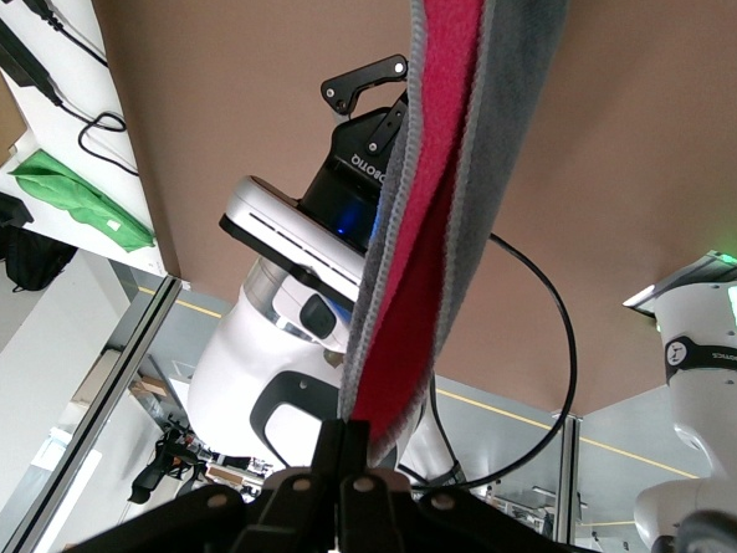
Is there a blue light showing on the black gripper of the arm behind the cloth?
Yes, a small blue light is visible on it.

What's the range from the camera to the towel at (439,221)?
153 mm

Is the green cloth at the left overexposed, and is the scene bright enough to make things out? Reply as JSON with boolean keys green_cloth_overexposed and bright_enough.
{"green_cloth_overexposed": false, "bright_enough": true}

So how far away from us is point (9,25) in this picture?
706 mm

Compared with point (531,129), is point (471,129) farther from the camera? (Y/N)
N

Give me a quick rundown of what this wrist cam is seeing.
A cloth with red and grey sides hangs down close to the camera, above the black gripper at the bottom edge. Behind it is a white robot arm with a black gripper, and part of another white arm shows at the right. The view looks upside down, with a brown surface across the top and a green cloth on a white surface at the left.

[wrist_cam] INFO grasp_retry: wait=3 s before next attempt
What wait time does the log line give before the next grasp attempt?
The log gives a wait of 3 s.

Give the 3D distance separating the towel at (439,221) and point (213,126).
700 mm

